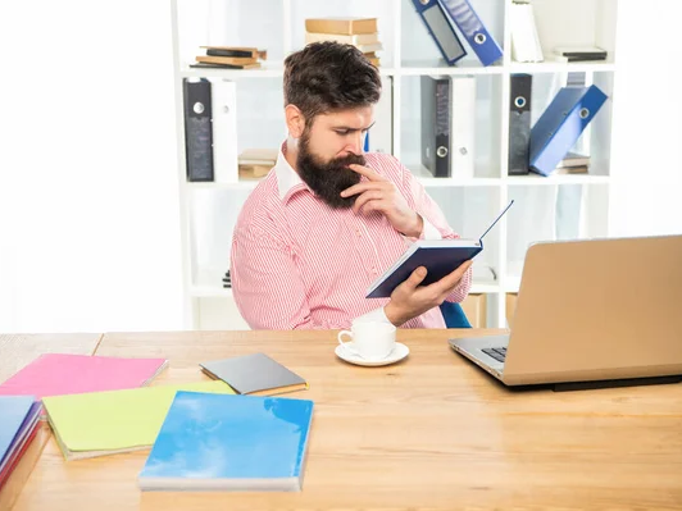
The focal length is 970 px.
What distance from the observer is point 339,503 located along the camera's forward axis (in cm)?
126

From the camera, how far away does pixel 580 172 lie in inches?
135

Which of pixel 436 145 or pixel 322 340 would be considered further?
pixel 436 145

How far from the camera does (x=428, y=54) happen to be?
141 inches

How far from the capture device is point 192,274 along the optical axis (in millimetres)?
3459

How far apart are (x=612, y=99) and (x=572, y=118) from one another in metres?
0.16

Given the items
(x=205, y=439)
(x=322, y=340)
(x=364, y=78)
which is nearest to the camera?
(x=205, y=439)

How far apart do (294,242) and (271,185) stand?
17cm

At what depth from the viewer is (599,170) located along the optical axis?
3.42 m

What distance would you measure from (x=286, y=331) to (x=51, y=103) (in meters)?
1.90

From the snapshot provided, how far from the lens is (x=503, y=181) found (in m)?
3.36

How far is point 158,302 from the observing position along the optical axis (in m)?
3.59

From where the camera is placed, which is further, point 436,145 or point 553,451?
point 436,145

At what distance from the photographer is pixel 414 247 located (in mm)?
1763

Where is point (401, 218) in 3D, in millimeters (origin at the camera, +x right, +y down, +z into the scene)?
(150, -92, 2392)

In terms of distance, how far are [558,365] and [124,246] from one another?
2.29m

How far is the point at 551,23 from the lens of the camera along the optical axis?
11.6 ft

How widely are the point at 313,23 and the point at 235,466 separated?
7.08 feet

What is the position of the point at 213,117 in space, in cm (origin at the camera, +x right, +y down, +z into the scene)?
(-43, -47, 326)

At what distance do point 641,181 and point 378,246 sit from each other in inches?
66.6

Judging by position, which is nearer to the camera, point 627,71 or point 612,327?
point 612,327

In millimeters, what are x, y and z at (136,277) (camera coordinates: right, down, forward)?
(-755, 80, 3571)

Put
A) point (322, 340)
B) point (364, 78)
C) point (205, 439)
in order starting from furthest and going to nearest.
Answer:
1. point (364, 78)
2. point (322, 340)
3. point (205, 439)
